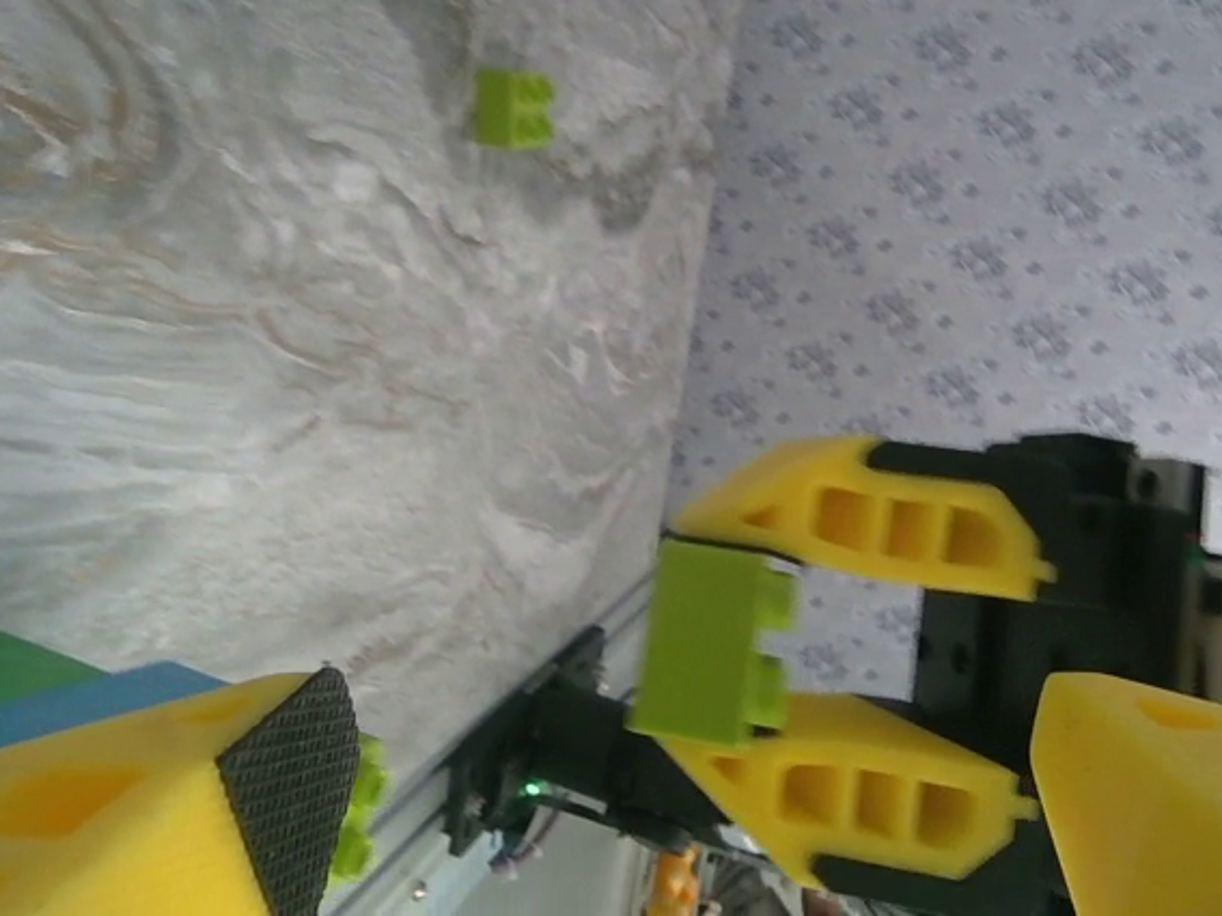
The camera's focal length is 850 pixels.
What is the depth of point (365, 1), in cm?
28.9
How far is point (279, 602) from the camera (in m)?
0.309
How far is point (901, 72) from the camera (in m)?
0.742
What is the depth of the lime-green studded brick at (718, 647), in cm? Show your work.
Real span ≈ 3.2 cm
Endpoints: (703, 742), (735, 551)
Span in pixels = √((735 − 703)² + (742 − 551)²) = 194 px
Distance from the camera = focal length × real span ÷ span in pixels = 850 × 3.2 ÷ 194 = 14.0 cm
